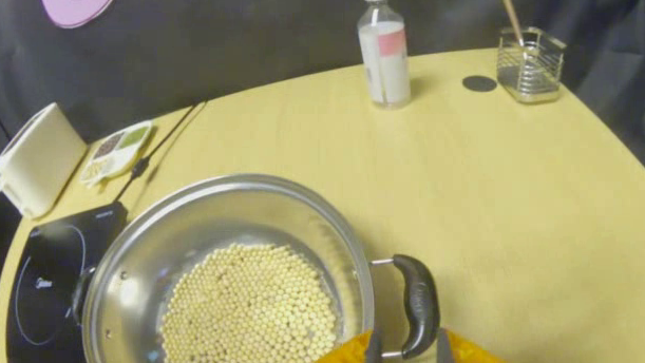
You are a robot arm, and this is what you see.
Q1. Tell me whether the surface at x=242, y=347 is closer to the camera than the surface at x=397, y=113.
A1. Yes.

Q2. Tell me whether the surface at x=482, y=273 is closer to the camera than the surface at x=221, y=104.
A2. Yes.

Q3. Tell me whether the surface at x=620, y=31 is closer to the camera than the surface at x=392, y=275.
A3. No.

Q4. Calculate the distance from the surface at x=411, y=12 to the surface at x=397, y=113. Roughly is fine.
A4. The surface at x=411, y=12 and the surface at x=397, y=113 are 23 cm apart.

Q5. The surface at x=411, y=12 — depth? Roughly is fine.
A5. The estimated depth of the surface at x=411, y=12 from the camera is 50 cm.

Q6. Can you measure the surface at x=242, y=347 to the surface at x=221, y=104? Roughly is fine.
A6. distance from the surface at x=242, y=347 to the surface at x=221, y=104 is roughly 49 cm

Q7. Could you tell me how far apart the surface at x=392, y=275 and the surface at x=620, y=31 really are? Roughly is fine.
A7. The surface at x=620, y=31 lies at a distance from the surface at x=392, y=275 of about 73 cm.

